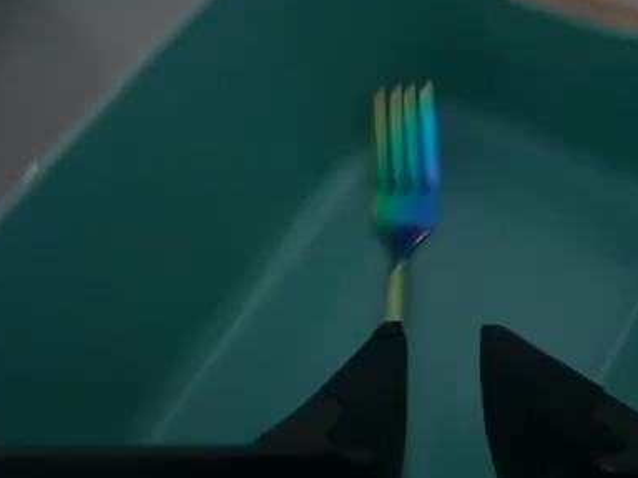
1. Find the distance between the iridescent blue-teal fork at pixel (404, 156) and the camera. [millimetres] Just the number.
174
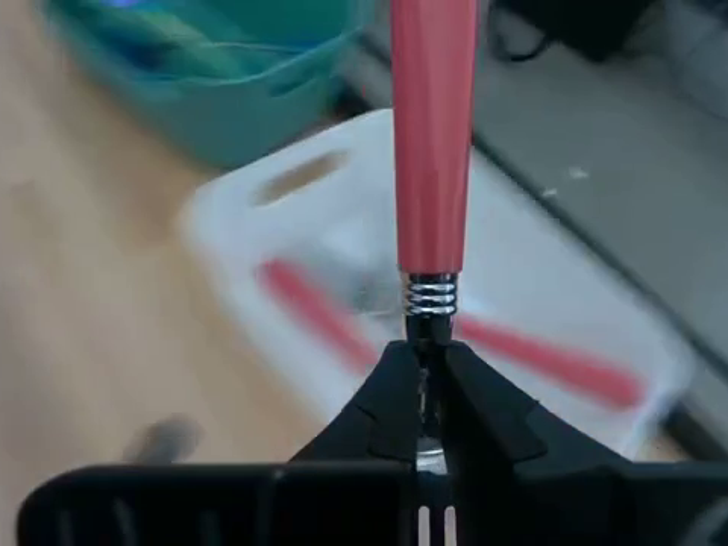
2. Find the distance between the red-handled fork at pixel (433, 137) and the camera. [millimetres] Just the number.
89
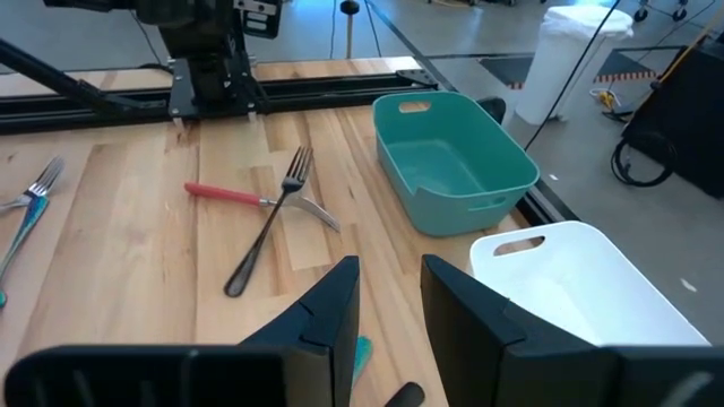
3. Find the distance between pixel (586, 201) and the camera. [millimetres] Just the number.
1749
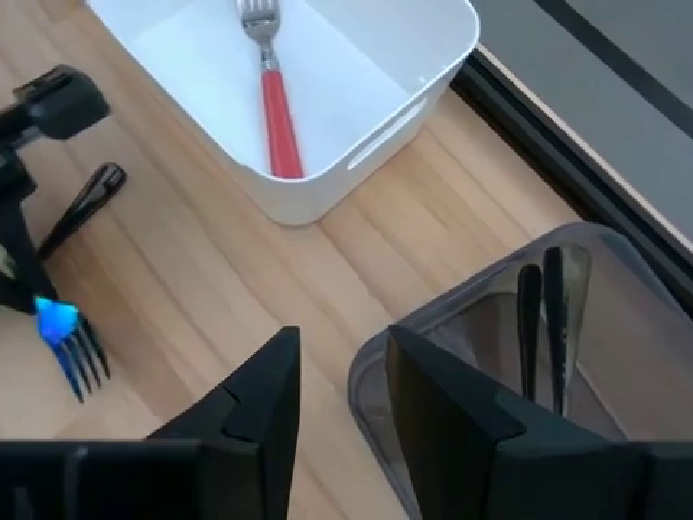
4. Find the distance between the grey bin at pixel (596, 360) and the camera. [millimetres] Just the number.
276
